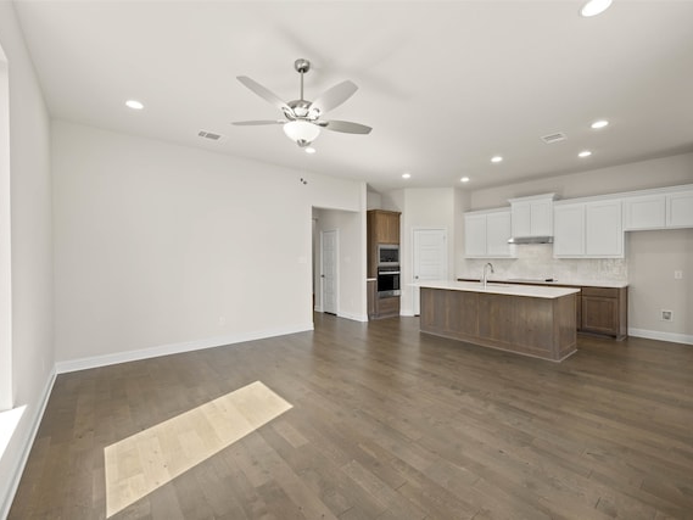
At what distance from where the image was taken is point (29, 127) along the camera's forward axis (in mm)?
2638

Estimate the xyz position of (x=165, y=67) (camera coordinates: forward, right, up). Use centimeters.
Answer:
(279, -156, 165)

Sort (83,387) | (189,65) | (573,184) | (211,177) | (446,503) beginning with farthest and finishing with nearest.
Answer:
1. (573,184)
2. (211,177)
3. (83,387)
4. (189,65)
5. (446,503)

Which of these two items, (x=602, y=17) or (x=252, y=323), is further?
(x=252, y=323)

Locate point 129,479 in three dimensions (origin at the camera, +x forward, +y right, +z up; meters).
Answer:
(2.05, -1.37, -1.39)

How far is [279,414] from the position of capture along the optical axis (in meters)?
2.88

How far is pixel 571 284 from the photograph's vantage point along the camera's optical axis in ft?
19.6

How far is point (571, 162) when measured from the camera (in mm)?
5645

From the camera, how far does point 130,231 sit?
432 cm

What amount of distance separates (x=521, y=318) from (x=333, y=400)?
3.01 meters

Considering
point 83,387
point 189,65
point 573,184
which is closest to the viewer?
point 189,65

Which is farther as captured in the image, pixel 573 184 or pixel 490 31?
pixel 573 184

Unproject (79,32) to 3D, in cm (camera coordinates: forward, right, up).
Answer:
(237, -195, 167)

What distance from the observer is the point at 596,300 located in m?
5.59

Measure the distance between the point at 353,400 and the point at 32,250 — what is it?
3058 mm

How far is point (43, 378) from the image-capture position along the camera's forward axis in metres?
3.09

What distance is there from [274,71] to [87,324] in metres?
3.75

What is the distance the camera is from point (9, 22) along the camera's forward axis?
2.06m

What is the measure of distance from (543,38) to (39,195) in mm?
4483

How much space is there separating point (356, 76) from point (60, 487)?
3.66 m

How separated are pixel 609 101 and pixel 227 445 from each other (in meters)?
4.83

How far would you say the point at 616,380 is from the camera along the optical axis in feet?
11.9

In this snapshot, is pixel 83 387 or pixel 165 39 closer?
pixel 165 39
